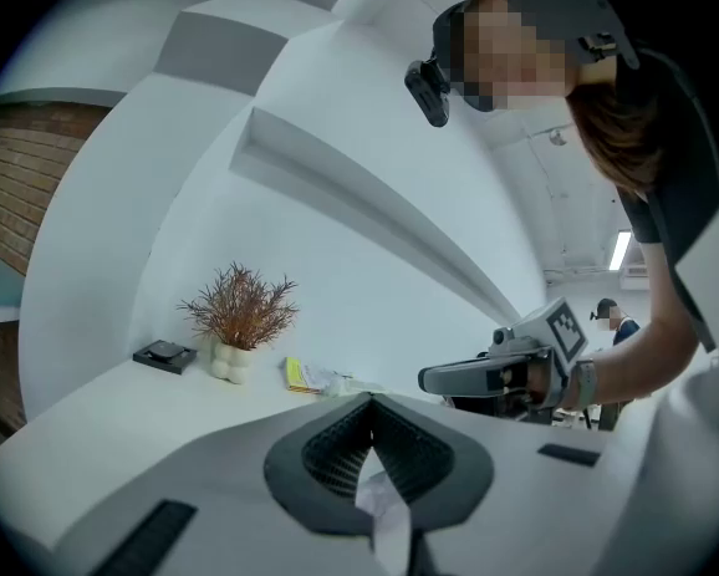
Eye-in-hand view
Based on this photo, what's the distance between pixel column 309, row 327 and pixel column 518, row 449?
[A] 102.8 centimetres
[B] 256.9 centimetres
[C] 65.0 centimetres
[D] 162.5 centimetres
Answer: C
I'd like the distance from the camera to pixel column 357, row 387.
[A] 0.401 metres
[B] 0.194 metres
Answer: A
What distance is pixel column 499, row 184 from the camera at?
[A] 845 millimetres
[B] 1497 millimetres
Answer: B
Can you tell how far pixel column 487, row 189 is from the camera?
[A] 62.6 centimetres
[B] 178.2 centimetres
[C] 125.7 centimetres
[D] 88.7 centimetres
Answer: C
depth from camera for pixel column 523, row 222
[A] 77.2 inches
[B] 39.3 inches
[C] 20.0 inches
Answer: A
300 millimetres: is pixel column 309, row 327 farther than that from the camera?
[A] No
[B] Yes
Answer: B
